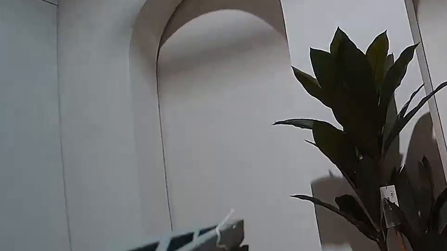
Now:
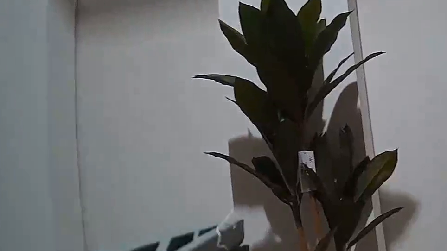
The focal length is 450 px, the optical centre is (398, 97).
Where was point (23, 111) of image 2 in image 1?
[115, 171]
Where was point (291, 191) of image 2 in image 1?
[376, 227]
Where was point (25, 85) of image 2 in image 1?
[115, 146]
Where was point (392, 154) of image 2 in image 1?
out of view
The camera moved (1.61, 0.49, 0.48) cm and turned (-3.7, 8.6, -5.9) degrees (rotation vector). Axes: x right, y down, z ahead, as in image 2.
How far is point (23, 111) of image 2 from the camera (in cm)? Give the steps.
Same point in image 1: (115, 171)
Lens distortion: too large to triangulate
Depth ≈ 164.4 cm
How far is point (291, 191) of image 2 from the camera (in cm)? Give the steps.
Same point in image 1: (376, 227)
Lens distortion: small
With the camera's turn undone = (376, 227) rotated by (3.7, -8.6, 5.9) degrees = (296, 192)
Parallax in x = 296 - 291 = 5 px, too small to triangulate
Depth ≈ 140.6 cm
